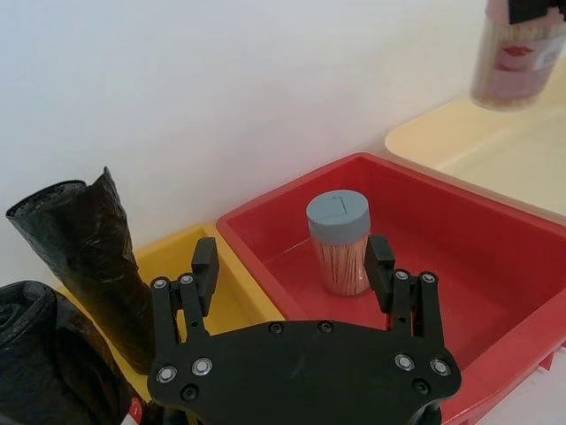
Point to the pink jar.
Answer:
[516,57]

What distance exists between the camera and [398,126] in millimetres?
440

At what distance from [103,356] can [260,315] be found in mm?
114

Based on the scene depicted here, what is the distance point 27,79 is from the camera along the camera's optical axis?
0.827 feet

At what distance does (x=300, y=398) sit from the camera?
95mm

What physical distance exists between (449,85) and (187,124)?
0.350m

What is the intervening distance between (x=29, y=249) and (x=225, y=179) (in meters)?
0.182

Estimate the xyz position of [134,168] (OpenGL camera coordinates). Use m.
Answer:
(-0.132, 0.040, -0.310)

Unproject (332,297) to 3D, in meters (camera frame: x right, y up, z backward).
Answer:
(0.046, -0.077, -0.323)

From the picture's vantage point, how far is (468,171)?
1.490 feet

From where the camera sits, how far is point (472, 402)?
15.2cm

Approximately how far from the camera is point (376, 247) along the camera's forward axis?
6.45 inches

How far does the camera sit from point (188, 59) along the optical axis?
0.973ft

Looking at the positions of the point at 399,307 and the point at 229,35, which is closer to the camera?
the point at 399,307

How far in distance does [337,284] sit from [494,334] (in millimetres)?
126

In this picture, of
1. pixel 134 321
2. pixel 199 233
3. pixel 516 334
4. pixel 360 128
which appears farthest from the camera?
pixel 360 128

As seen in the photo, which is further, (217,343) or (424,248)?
(424,248)

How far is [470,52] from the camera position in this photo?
0.454m
